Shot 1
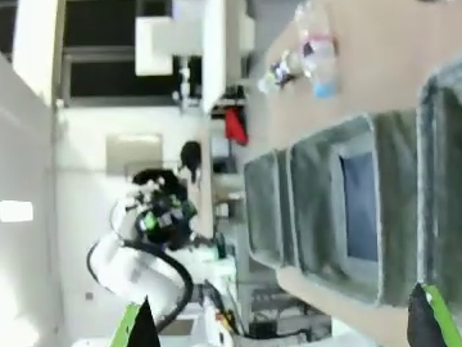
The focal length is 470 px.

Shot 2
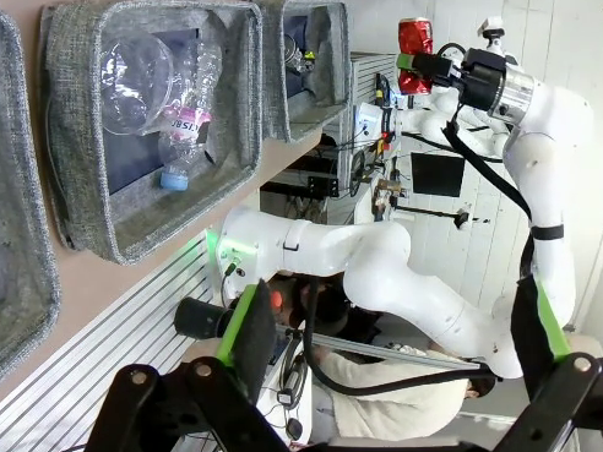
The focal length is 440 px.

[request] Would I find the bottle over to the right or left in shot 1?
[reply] right
